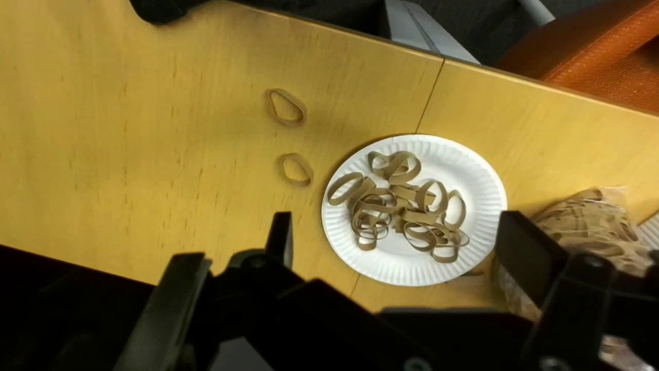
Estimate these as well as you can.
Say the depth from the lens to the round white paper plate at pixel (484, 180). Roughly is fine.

0.45 m.

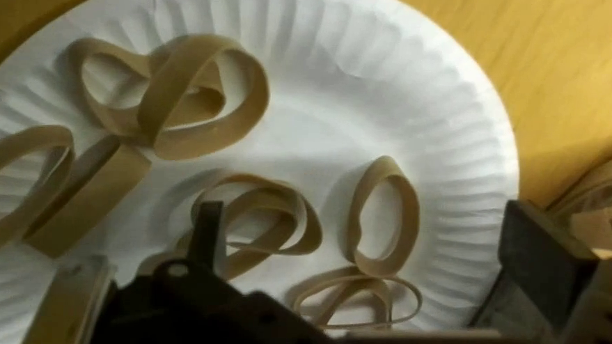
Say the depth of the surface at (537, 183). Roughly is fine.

0.23 m.

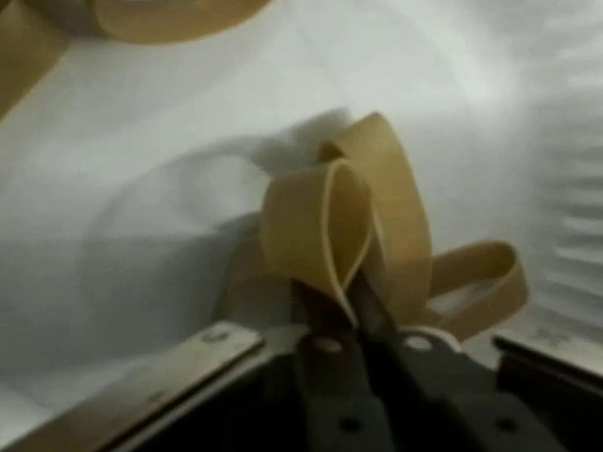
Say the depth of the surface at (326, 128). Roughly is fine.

0.16 m.

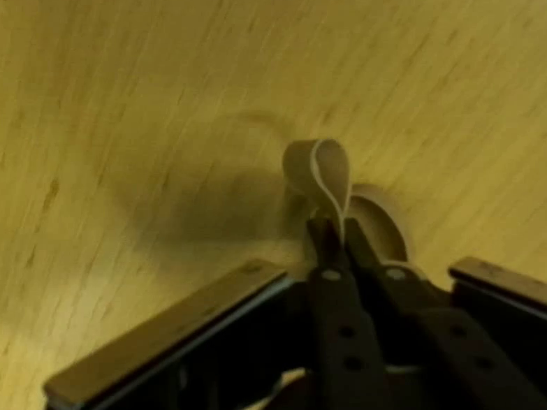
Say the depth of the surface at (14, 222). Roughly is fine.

0.23 m.

